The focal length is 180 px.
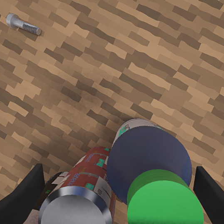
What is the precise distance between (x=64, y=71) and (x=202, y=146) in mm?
215

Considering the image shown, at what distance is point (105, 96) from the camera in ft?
0.822

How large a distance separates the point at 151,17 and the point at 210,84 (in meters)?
0.119

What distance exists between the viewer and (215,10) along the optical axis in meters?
0.236

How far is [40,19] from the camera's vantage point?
0.836 feet

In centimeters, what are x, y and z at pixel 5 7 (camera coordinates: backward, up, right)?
(-25.9, 15.2, -15.5)

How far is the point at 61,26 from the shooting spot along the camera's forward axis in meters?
0.253

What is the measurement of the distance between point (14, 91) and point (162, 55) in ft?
0.709

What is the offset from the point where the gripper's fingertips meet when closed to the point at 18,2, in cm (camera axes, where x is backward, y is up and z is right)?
(-12.7, 20.6, -13.9)

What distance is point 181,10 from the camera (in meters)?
0.239

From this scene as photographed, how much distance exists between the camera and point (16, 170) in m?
0.264

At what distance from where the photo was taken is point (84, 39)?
25.1cm

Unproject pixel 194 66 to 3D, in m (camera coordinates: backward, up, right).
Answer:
(-0.240, 0.061, 0.110)

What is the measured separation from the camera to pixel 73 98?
0.254 m

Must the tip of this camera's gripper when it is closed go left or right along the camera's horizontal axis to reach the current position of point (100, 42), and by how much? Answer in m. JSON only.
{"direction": "left", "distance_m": 0.021}

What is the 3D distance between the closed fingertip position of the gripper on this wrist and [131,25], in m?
0.203

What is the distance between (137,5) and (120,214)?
0.290m

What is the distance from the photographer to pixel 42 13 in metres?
0.254

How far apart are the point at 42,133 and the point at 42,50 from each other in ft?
0.392

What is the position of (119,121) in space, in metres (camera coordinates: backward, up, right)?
(-0.250, -0.013, 0.011)

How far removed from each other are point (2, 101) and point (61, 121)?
0.308 feet
